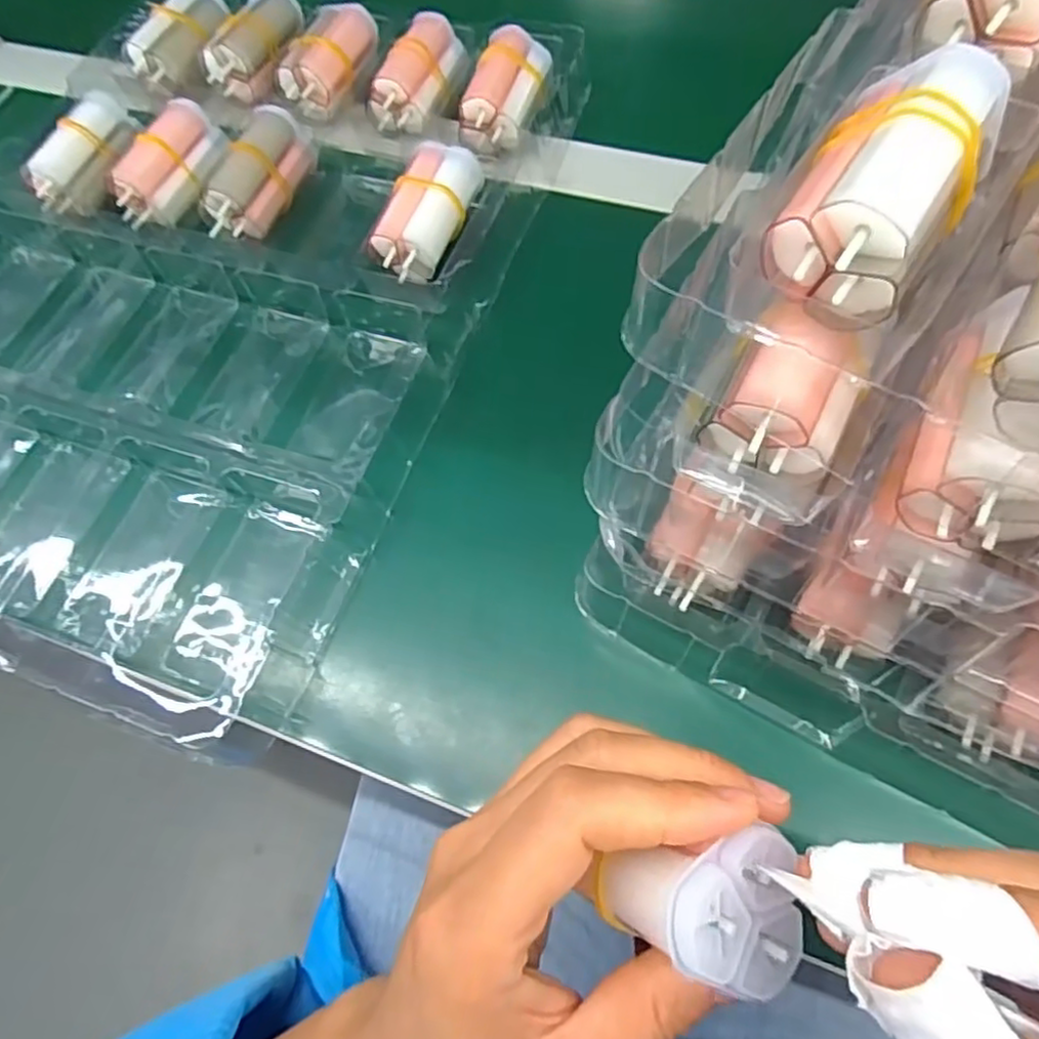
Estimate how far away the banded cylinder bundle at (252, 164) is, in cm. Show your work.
Edge pixels: (289, 113), (212, 236)
Physical span ~ 7.5 cm
Apparent span = sqrt((289 - 212)**2 + (236 - 113)**2) = 145 px
Focal length ~ 680 px
Distance = focal length * physical span / apparent span = 680 * 7.5 / 145 = 35.2 cm
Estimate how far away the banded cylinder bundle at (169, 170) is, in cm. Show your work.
Edge pixels: (205, 113), (125, 220)
Physical span ~ 7.0 cm
Apparent span = sqrt((205 - 125)**2 + (220 - 113)**2) = 134 px
Distance = focal length * physical span / apparent span = 680 * 7.0 / 134 = 35.5 cm
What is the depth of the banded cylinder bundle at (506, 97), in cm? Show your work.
Edge pixels: (528, 32), (477, 152)
Physical span ~ 6.8 cm
Apparent span = sqrt((528 - 477)**2 + (152 - 32)**2) = 130 px
Distance = focal length * physical span / apparent span = 680 * 6.8 / 130 = 35.6 cm
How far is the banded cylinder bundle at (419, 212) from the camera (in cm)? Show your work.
Edge pixels: (464, 147), (399, 282)
Physical span ~ 7.1 cm
Apparent span = sqrt((464 - 399)**2 + (282 - 147)**2) = 150 px
Distance = focal length * physical span / apparent span = 680 * 7.1 / 150 = 32.2 cm
